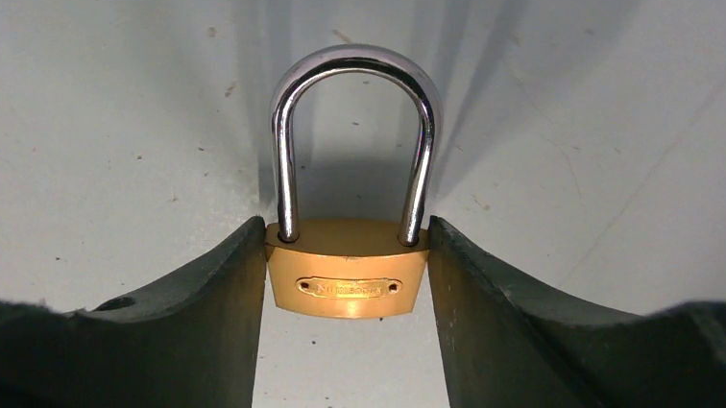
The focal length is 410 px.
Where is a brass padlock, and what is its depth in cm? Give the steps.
Pixel: (346, 263)
Edge pixels: (276, 175), (426, 187)
Size in the image = sqrt((426 - 276)^2 + (187 - 175)^2) = 150 px
Actual size: about 4.7 cm
Depth = focal length * actual size / size in the image = 410 * 4.7 / 150 = 12.8 cm
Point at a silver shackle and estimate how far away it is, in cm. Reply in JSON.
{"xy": [346, 58], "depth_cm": 10.9}
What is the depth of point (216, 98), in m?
0.13
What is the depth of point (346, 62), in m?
0.11
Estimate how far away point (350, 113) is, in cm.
13.0
